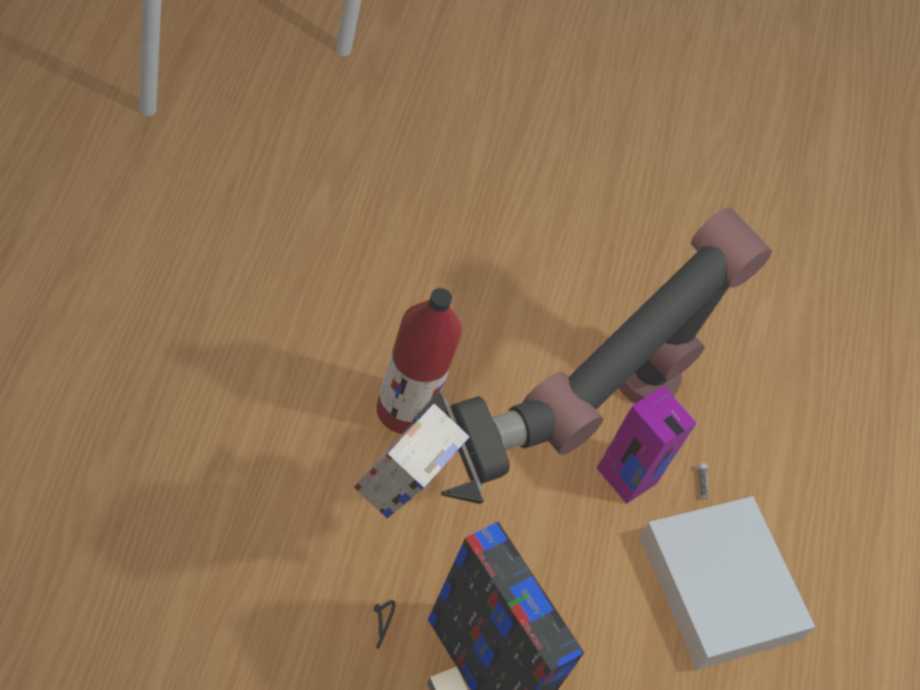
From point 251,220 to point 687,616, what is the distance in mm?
942

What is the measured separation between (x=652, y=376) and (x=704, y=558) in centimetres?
31.0

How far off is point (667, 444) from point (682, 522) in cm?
15.4

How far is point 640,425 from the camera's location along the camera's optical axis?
7.252ft

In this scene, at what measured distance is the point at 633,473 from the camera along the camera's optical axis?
2.283 metres

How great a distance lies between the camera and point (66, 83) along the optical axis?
2569mm

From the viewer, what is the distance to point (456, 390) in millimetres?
2391

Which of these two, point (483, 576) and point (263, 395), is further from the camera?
point (263, 395)

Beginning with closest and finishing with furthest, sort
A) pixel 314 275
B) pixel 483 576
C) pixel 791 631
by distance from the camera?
pixel 483 576 < pixel 791 631 < pixel 314 275

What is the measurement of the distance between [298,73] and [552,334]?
0.664m

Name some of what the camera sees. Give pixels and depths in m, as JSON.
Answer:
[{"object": "box", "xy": [725, 582], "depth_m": 2.242}]

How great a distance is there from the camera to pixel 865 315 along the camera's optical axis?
8.655ft

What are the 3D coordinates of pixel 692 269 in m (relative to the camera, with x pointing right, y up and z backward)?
(0.330, 0.108, -2.161)

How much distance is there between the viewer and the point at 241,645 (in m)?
2.098

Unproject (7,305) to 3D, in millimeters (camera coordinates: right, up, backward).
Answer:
(-688, 61, -2316)

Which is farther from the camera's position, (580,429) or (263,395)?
(263,395)

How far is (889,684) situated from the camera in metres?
2.262

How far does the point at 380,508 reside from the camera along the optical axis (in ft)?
6.787
